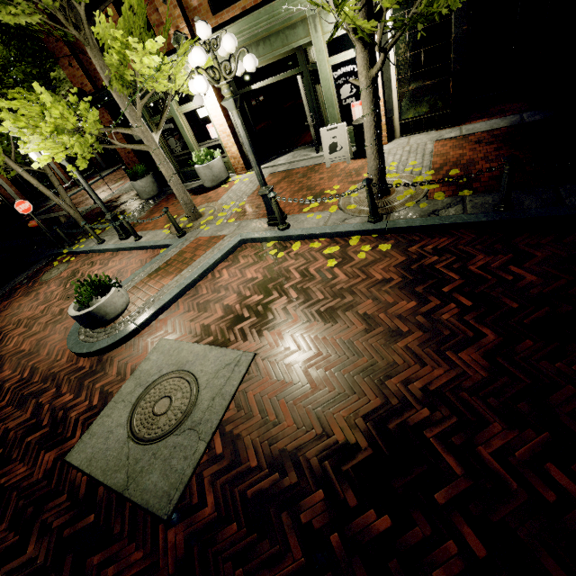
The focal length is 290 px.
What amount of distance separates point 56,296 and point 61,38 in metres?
8.72

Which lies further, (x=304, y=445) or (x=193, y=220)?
(x=193, y=220)

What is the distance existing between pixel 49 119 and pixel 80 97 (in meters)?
7.37

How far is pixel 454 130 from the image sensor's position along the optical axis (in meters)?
7.53

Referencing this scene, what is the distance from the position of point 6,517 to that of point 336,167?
9268 mm

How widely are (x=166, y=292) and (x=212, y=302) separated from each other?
1.27 metres

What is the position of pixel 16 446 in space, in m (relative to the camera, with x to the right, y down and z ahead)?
(-4.11, 2.40, 4.36)

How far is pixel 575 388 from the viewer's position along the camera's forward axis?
2.65 meters

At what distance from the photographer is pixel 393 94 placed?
25.3 ft

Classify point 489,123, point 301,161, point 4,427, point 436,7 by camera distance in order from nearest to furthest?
point 436,7, point 4,427, point 489,123, point 301,161

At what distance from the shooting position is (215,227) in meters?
7.85

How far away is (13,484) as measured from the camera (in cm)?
387

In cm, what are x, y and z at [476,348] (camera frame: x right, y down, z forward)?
(210, 68, 321)

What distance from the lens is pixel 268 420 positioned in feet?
11.1

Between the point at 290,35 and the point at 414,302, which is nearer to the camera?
the point at 414,302

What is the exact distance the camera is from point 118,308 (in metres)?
5.75

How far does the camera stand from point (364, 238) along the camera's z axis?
215 inches

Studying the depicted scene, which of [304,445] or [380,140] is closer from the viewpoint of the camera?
[304,445]

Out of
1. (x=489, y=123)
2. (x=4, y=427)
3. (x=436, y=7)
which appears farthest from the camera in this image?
(x=489, y=123)

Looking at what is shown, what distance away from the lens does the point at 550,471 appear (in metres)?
2.29

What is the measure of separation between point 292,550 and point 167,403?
2413mm

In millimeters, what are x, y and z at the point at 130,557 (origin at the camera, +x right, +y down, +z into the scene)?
(-1529, 2609, 2787)

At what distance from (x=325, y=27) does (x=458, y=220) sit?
623 centimetres
